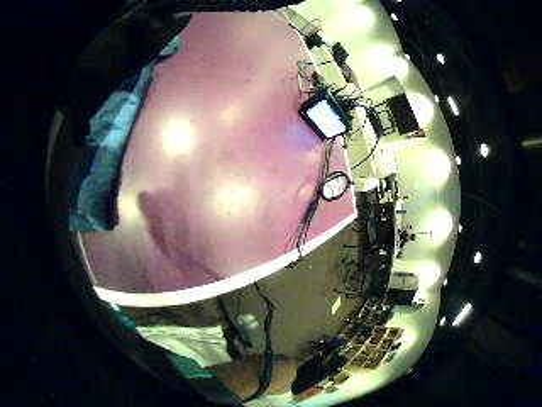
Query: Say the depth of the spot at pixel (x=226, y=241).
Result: 0.206 m
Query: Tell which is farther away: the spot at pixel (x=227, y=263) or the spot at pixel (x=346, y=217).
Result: The spot at pixel (x=346, y=217)
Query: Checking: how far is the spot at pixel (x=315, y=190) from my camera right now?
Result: 0.387 m
